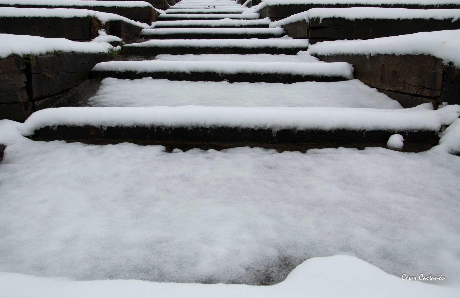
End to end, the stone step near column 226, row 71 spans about 1.9 m.
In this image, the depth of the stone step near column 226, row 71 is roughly 2.3 m.
